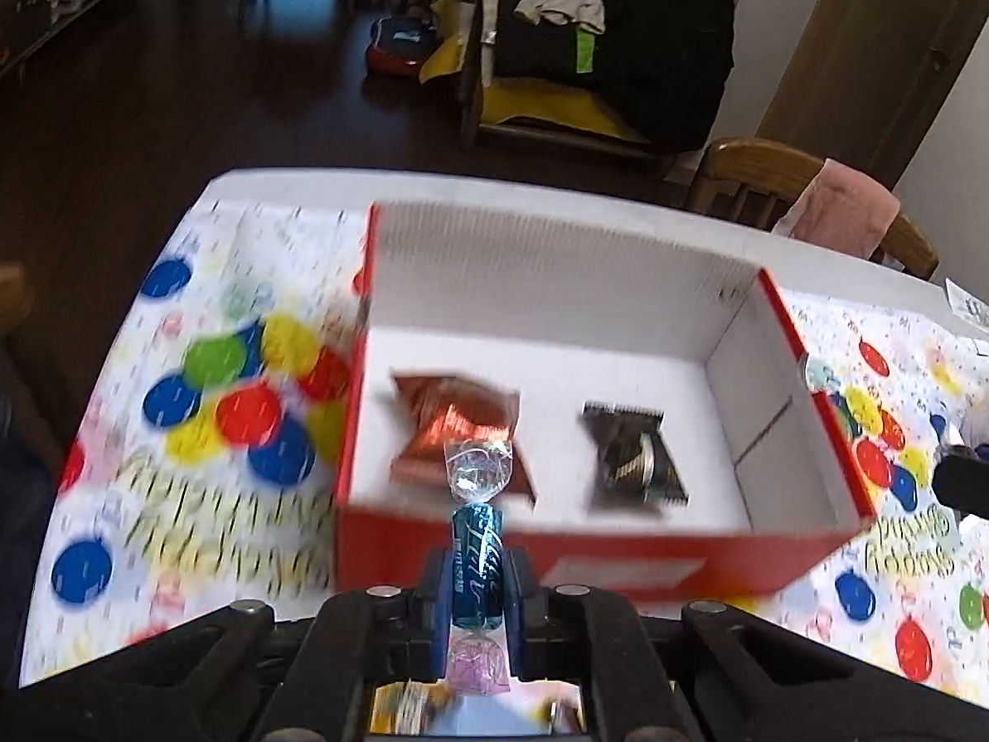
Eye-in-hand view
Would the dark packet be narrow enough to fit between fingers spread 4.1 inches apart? yes
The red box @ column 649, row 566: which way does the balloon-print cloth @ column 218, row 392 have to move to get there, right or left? right
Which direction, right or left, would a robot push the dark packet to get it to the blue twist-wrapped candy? left
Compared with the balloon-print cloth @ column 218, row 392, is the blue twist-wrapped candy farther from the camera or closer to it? closer
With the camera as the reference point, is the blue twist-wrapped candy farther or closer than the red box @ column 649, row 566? closer
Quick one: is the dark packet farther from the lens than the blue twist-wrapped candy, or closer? farther
